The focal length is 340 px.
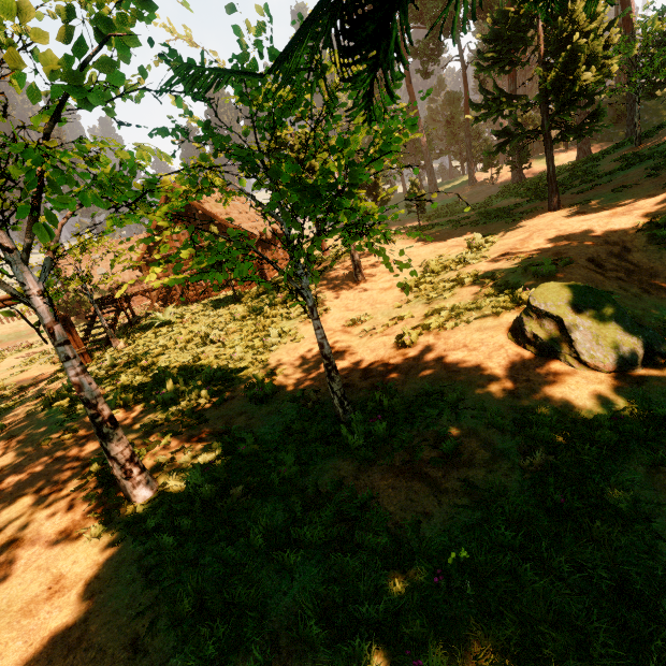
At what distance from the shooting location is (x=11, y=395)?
13496 mm

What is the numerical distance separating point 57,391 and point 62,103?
10078 millimetres

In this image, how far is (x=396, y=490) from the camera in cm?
399

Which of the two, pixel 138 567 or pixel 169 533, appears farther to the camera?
pixel 169 533

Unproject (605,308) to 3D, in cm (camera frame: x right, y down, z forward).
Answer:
(430, -38, 548)

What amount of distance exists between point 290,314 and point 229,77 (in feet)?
34.2

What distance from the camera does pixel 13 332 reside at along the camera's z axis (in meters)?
39.3

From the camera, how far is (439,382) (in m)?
5.82

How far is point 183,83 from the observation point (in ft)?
11.9

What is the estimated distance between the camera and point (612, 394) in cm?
465

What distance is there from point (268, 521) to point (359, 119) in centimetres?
562

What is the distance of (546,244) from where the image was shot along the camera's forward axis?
1011 centimetres

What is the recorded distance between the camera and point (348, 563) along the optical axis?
326 cm

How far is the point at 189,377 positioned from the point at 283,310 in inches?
188

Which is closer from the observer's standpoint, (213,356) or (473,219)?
(213,356)

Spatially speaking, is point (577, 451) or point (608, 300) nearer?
point (577, 451)

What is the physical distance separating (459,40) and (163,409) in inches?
1500

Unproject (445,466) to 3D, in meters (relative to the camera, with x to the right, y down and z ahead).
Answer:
(1.35, 1.61, 4.15)

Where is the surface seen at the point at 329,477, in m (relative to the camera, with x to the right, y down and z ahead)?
(-0.05, 1.87, 4.45)

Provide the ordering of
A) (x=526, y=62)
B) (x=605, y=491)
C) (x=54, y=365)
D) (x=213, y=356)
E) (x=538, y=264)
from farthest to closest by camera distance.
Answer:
(x=54, y=365) → (x=526, y=62) → (x=213, y=356) → (x=538, y=264) → (x=605, y=491)

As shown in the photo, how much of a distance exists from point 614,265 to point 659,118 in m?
34.9

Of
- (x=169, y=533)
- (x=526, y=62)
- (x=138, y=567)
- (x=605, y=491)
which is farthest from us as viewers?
(x=526, y=62)

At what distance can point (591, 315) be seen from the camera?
5443 mm
